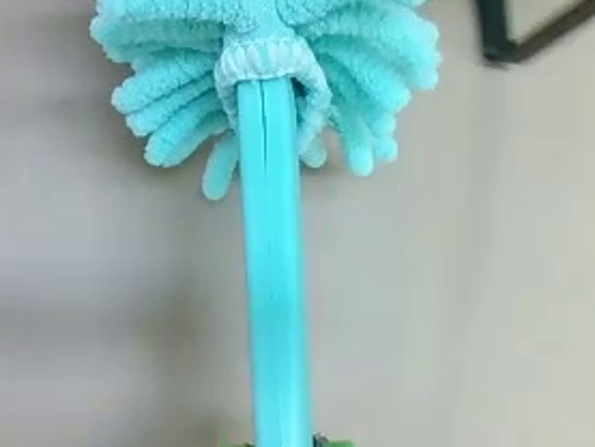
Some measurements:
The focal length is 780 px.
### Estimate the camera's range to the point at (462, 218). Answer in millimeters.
From the lens, the point at (462, 218) is about 231 millimetres away.

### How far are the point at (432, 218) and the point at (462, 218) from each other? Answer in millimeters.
A straight line from the point at (432, 218) to the point at (462, 218) would be 10 millimetres long.

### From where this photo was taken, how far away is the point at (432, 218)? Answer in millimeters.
The estimated depth of the point at (432, 218) from the camera is 228 millimetres.

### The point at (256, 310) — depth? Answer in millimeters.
Seen from the camera, the point at (256, 310) lies at a depth of 128 millimetres.

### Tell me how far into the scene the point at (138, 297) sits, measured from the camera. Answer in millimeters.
From the lens, the point at (138, 297) is about 198 millimetres away.

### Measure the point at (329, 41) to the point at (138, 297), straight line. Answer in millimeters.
Straight-line distance, the point at (329, 41) to the point at (138, 297): 90 millimetres.

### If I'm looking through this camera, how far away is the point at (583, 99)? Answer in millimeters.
From the lens, the point at (583, 99) is about 254 millimetres away.

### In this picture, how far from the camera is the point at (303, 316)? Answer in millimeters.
Seen from the camera, the point at (303, 316) lies at a depth of 130 millimetres.

